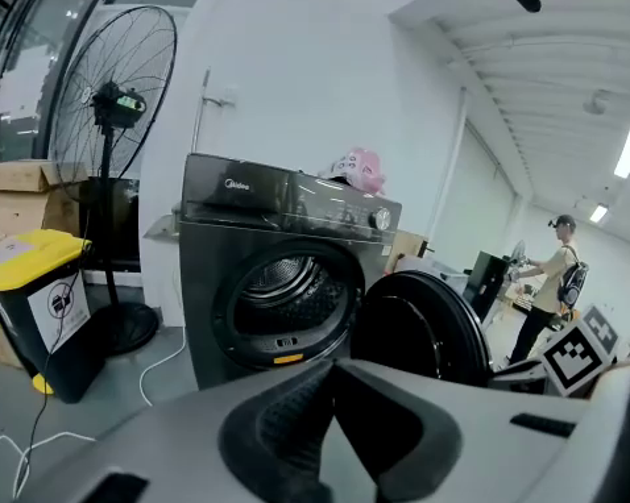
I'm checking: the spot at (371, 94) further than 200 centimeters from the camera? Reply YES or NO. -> NO
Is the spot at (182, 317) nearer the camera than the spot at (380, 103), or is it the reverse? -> The spot at (182, 317) is nearer.
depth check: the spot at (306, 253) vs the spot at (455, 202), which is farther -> The spot at (455, 202) is more distant.
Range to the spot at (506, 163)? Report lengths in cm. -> I'd say 250.3 centimeters.
